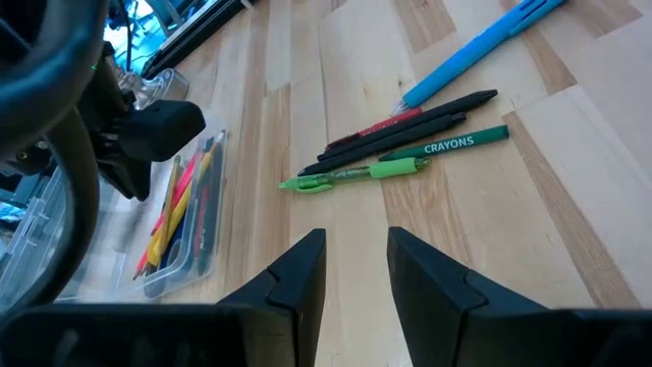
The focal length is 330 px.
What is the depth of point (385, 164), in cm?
23.8
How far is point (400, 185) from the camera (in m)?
0.23
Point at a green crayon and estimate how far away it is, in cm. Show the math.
Position in the image: (447, 145)
Edge pixels: (379, 160), (507, 131)
Span in the image = √((507 − 379)² + (160 − 131)²) = 131 px
Actual span ≈ 8.5 cm
Depth = focal length × actual span ÷ span in the image = 330 × 8.5 ÷ 131 = 21.4 cm
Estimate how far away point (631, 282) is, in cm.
14.1
